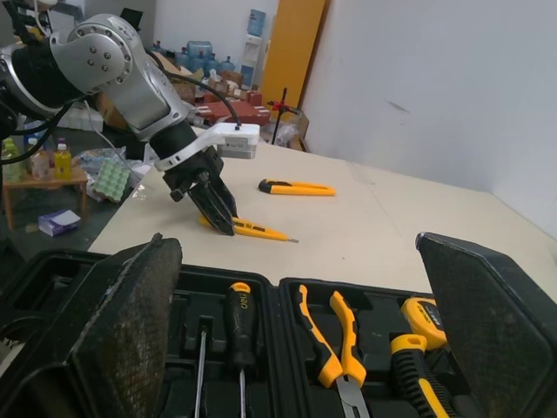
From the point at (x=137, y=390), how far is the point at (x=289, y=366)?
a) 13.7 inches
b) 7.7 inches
b
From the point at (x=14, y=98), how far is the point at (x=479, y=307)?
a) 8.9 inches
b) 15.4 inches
b
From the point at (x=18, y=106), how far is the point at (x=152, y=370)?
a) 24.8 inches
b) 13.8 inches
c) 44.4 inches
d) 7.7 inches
b
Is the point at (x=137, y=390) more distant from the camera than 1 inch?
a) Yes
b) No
a
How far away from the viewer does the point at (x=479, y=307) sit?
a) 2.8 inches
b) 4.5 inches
a
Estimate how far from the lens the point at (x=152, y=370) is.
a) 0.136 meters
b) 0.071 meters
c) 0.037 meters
b
